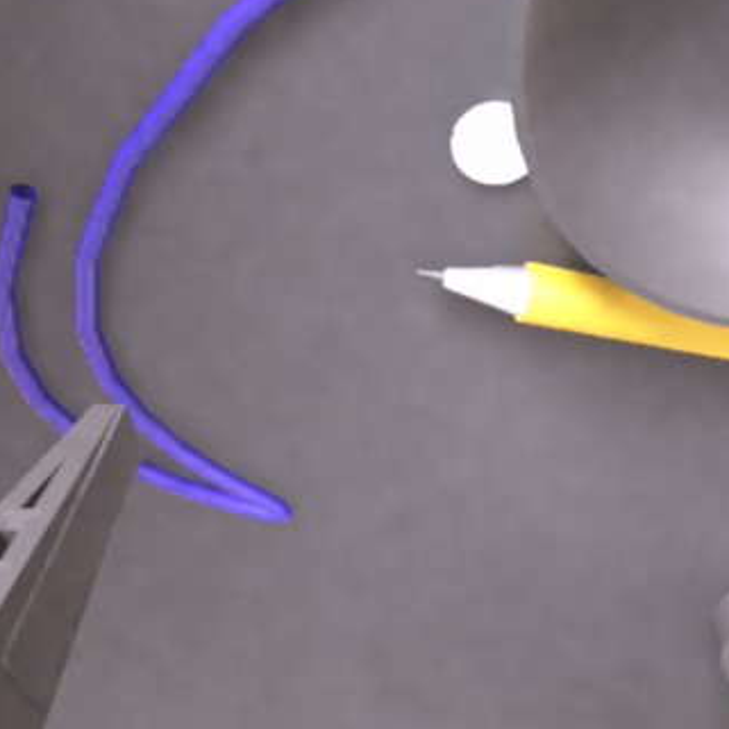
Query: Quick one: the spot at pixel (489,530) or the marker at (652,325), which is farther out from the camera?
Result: the spot at pixel (489,530)
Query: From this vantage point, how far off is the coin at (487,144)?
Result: approx. 19.7cm
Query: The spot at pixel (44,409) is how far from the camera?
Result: approx. 29.0cm
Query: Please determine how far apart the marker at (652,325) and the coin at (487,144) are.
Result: approx. 7.3cm
